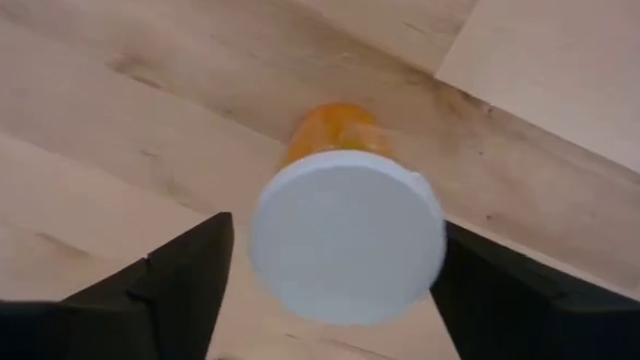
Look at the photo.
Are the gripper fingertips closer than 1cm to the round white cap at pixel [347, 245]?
no
